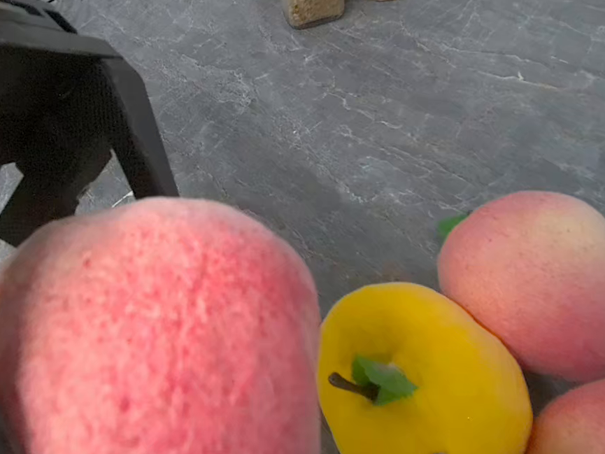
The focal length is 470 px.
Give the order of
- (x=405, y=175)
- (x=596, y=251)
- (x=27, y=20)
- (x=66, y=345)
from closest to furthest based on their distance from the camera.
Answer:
1. (x=66, y=345)
2. (x=27, y=20)
3. (x=596, y=251)
4. (x=405, y=175)

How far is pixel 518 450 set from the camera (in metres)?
0.195

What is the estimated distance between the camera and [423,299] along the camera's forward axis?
8.43 inches

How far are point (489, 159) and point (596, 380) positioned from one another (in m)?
0.139

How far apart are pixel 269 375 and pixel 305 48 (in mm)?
371

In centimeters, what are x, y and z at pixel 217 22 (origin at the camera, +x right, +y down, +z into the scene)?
(-8.3, -18.8, 43.4)

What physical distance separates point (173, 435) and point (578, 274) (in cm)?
19.4

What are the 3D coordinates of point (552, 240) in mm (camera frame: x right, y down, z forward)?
(95, 3, 218)

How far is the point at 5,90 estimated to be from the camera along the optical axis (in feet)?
0.322

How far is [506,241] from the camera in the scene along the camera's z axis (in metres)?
0.224

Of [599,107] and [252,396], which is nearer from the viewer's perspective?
[252,396]

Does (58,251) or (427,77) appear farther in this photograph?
(427,77)

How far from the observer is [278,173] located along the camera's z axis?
1.091 ft

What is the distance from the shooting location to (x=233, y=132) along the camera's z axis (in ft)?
1.166

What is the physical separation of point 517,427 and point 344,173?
17.4 centimetres

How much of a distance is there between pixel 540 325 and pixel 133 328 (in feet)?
0.634

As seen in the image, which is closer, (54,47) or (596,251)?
(54,47)

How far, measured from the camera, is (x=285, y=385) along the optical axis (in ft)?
0.237

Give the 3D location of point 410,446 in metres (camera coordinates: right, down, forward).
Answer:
(0.034, 0.069, 0.185)

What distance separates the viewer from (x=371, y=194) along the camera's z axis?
0.320 m

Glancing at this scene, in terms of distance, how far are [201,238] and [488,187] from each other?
27.9cm

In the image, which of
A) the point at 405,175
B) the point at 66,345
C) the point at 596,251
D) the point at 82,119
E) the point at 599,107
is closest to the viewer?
the point at 66,345

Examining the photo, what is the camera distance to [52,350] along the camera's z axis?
0.060 m
